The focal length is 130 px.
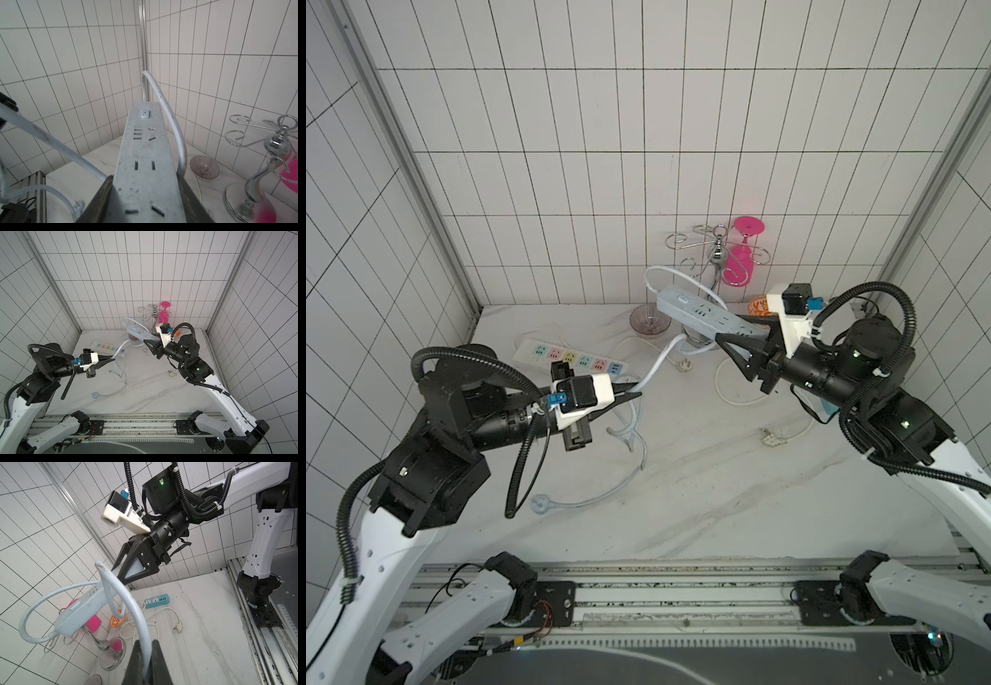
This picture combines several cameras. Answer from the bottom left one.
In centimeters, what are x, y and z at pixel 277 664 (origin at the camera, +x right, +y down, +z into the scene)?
(36.1, 24.1, 37.3)

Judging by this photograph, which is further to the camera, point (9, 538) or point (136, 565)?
point (9, 538)

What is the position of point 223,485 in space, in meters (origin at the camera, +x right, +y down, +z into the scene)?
(0.155, -0.172, 0.273)

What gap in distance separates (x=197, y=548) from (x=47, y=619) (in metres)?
0.796

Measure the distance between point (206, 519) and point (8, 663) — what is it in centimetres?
72.4

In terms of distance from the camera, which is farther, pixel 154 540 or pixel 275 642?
pixel 275 642

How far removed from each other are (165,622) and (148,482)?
560 mm

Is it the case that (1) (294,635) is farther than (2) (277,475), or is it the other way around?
(1) (294,635)

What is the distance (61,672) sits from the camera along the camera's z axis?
1.773 ft

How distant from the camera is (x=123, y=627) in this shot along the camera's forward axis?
731mm

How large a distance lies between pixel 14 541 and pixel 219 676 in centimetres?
85.5

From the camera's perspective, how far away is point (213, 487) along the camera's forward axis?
0.275m

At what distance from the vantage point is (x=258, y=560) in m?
0.413

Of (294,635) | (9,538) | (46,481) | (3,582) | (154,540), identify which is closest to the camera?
(154,540)

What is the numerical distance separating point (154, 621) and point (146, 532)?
20.81 inches

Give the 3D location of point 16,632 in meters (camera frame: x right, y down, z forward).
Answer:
(-0.474, 0.196, 0.446)

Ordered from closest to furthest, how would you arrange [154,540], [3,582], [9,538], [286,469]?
[154,540] → [286,469] → [3,582] → [9,538]

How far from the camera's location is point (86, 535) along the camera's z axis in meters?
0.768

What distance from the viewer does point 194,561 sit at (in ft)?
2.602

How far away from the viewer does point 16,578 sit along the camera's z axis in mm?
471

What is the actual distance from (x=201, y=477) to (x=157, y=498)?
42.8 centimetres

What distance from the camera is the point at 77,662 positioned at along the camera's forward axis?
60.0 centimetres

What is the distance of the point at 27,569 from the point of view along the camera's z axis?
0.502m
